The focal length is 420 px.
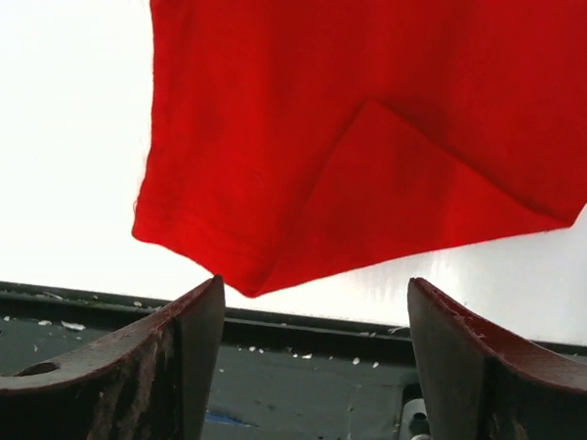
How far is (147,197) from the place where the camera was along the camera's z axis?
0.191 meters

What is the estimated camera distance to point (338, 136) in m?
0.158

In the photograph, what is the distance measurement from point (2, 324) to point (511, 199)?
0.922 feet

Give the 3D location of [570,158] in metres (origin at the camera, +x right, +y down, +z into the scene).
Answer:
(0.100, -0.022, 0.144)

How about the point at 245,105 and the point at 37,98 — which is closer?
the point at 245,105

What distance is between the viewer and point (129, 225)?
205 mm

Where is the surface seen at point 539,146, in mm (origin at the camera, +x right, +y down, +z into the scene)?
(88, -26, 144)

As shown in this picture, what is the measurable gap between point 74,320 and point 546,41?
260 mm

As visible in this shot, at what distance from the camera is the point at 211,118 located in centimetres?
16.5

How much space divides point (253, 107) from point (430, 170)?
0.070 metres

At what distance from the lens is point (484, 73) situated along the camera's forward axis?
13.6 cm

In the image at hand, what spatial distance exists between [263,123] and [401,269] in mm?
87

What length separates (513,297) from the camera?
0.589ft

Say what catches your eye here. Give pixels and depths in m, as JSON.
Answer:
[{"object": "black base rail", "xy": [303, 380], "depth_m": 0.229}]

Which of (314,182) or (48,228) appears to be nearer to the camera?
(314,182)

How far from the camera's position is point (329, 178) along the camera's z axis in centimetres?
16.6

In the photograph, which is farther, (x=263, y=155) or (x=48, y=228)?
(x=48, y=228)

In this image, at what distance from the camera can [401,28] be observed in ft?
0.444
